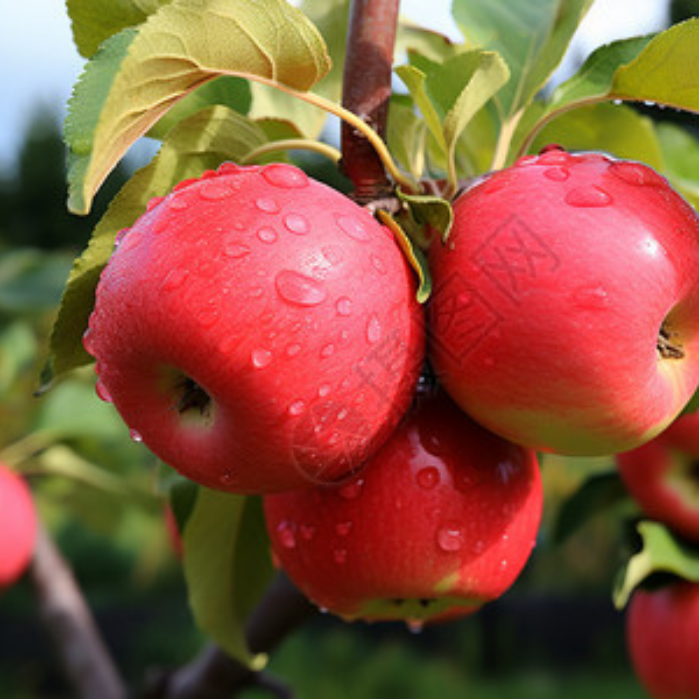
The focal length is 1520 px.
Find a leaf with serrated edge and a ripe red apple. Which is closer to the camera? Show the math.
Leaf with serrated edge: pixel (131, 203), depth ~ 38.0 cm
Ripe red apple: pixel (257, 332), depth ~ 33.6 cm
Depths: 33.6 < 38.0
Answer: ripe red apple
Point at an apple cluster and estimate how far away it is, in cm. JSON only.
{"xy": [397, 376], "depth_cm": 35.6}
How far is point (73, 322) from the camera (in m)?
0.38
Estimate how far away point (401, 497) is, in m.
0.38
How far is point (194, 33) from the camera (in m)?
0.34
